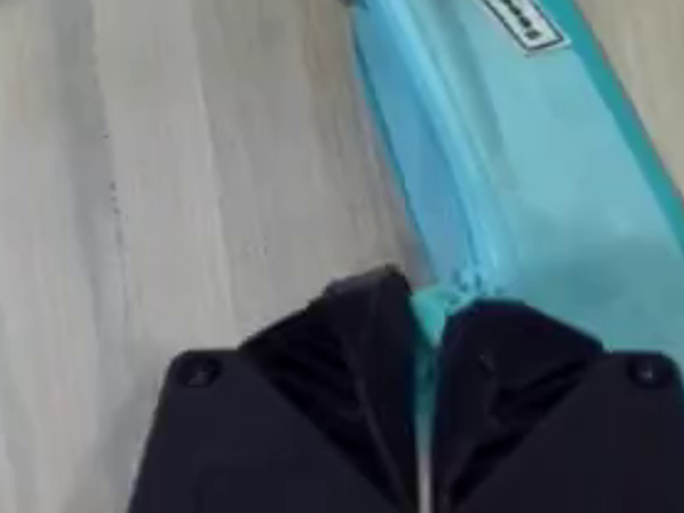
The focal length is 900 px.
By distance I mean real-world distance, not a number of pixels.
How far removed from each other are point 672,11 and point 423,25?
114 mm

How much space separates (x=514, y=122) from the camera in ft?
0.799

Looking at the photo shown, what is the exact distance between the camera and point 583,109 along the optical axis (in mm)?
256

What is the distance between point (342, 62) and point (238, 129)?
0.050 metres

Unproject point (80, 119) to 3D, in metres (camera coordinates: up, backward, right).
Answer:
(0.057, -0.384, -0.108)

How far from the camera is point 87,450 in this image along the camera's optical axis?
0.383 m

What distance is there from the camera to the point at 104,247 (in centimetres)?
38.0

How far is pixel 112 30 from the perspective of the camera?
0.378 metres

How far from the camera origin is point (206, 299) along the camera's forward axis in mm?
363

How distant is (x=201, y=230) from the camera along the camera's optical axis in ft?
1.193

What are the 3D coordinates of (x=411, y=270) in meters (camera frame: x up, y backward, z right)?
(-0.005, -0.331, 0.026)

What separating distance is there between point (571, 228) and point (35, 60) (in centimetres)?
25.7

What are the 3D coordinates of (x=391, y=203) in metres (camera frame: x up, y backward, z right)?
(0.020, -0.335, 0.019)

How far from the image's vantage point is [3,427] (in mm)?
399

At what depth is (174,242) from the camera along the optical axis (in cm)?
36.8
